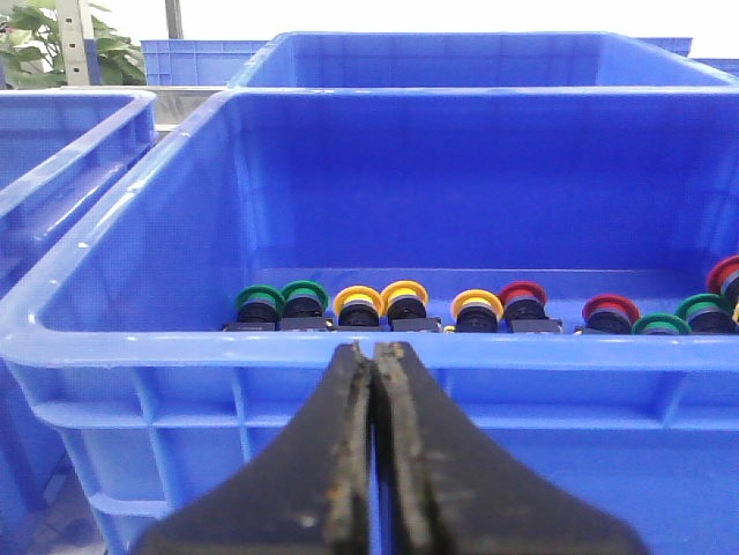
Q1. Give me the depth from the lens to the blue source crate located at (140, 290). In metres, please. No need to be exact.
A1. Somewhere near 0.27 m.

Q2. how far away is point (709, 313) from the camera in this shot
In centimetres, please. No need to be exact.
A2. It's about 40 cm away.

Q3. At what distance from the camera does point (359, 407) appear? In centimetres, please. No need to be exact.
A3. It's roughly 9 cm from the lens.

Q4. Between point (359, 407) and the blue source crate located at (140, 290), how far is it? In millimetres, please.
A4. They're about 210 mm apart.

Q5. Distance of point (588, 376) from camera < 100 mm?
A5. No

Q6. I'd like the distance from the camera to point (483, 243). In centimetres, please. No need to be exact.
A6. Roughly 50 cm.

